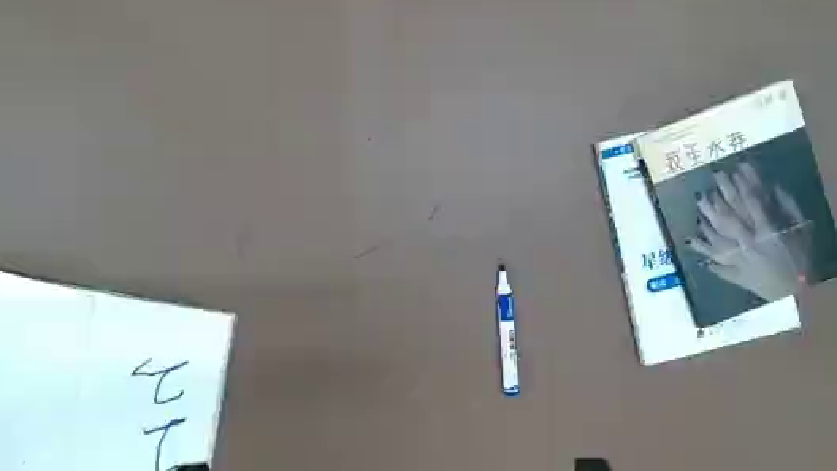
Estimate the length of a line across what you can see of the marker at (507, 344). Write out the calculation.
True size ≈ 13.8 cm
Edge pixels: (501, 265), (511, 396)
Apparent size = √((511 - 501)² + (396 - 265)²) = 131 px
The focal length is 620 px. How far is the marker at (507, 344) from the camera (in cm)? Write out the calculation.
Depth = focal length × true size / apparent size = 620 × 13.8 / 131 = 65.3 cm
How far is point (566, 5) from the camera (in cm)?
62.2
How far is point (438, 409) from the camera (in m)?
0.65
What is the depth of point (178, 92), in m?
0.61
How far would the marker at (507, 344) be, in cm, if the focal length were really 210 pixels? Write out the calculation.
Depth = focal length × true size / apparent size = 210 × 13.8 / 131 = 22.1 cm
